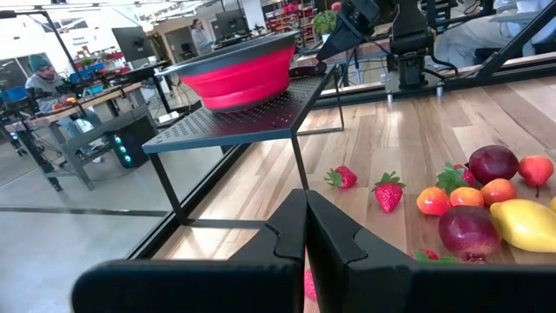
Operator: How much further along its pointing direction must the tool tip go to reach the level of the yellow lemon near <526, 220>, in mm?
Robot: around 118 mm
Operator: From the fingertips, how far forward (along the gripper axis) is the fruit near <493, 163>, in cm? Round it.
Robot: around 22 cm
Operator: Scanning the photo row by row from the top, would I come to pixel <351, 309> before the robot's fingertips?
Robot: no
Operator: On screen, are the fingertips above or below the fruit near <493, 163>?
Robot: below
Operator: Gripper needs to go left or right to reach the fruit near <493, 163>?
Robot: right
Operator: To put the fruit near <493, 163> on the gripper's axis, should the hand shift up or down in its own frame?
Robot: down
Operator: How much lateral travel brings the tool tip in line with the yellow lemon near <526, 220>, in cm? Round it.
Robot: 21 cm right
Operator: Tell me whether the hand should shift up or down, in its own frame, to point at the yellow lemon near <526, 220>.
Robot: down
